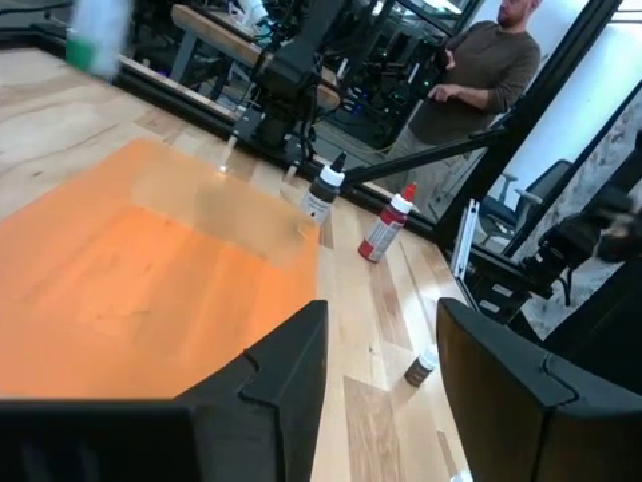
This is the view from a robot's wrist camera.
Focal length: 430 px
The scene depth at the point at (320, 430) is 326 mm.
The distance from the camera to the point at (286, 133) is 751 mm.
Judging by eye, the point at (590, 142) is 2968 mm from the camera.
Of the point at (629, 376) and the point at (591, 174), the lower depth value goes to the point at (629, 376).
As for the point at (273, 79) and the point at (129, 229), the farther away is the point at (273, 79).
